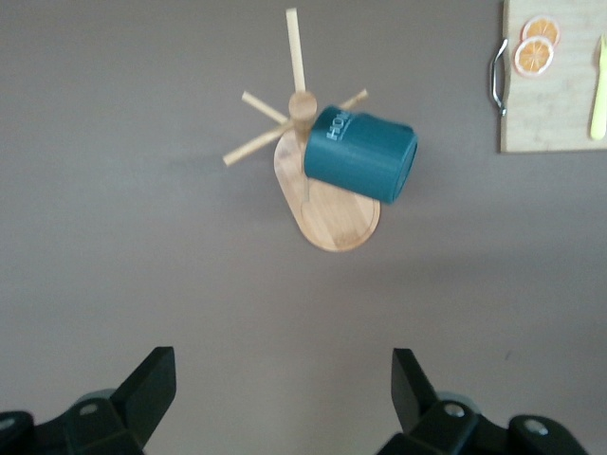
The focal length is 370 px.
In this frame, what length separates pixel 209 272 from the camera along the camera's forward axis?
62.6 centimetres

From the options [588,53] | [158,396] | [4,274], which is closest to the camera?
[158,396]

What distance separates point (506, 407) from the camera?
65.4cm

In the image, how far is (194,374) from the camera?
2.125 ft

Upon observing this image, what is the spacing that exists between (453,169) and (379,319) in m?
0.28

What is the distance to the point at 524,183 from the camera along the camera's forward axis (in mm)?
609

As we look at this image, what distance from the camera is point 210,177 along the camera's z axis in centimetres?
60.8

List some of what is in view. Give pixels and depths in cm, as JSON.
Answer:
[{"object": "cup", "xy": [359, 153], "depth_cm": 35.3}]

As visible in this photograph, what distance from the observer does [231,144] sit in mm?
601

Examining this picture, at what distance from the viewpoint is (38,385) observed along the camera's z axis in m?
0.65

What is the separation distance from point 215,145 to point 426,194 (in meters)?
0.36

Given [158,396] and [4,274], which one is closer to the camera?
[158,396]

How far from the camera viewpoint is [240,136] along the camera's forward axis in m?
0.60

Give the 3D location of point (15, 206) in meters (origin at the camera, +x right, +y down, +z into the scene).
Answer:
(-0.488, -0.043, 0.611)

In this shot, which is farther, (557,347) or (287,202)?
(557,347)

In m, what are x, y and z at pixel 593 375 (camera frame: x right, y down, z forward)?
(0.508, 0.256, 0.647)

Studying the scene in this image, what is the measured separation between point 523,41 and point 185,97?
0.54m

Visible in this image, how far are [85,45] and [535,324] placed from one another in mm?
885
